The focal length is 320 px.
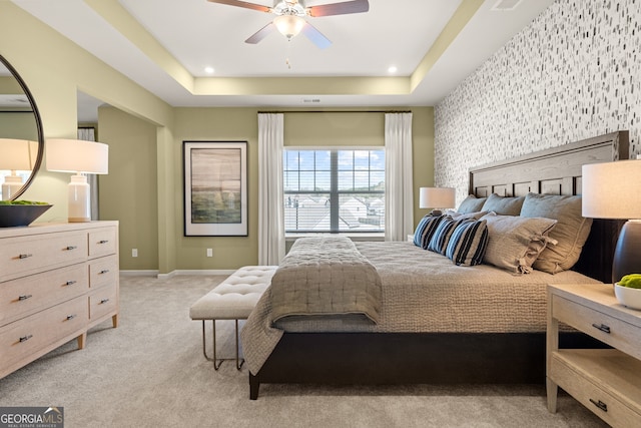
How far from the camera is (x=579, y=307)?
4.69 ft

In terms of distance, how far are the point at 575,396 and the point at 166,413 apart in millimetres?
1961

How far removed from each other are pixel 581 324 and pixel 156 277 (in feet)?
16.1

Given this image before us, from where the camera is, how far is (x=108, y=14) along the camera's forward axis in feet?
8.41

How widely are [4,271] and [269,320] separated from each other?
1522 mm

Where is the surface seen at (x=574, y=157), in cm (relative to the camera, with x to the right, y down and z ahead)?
(168, -37, 214)

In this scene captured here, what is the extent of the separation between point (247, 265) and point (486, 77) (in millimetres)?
3904

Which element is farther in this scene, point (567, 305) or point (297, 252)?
point (297, 252)

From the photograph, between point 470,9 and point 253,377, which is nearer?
point 253,377

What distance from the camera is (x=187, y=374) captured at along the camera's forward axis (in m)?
2.06

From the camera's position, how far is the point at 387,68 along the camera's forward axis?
408 cm

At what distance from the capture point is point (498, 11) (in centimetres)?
243

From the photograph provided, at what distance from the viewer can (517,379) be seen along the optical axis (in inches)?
70.4

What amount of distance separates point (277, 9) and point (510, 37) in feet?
6.64

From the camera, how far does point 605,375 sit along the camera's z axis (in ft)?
4.48

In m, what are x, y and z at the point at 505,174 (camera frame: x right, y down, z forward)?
(1.71, -0.36, 3.00)

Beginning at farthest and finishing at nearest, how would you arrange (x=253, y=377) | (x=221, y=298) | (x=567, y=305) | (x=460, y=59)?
(x=460, y=59), (x=221, y=298), (x=253, y=377), (x=567, y=305)

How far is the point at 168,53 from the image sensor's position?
360 centimetres

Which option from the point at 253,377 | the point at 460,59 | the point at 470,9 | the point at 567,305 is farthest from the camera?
the point at 460,59

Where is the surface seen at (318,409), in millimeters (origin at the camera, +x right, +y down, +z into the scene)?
(-8, 1022, 1694)

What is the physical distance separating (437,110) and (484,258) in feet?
10.9

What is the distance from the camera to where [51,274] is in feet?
7.02
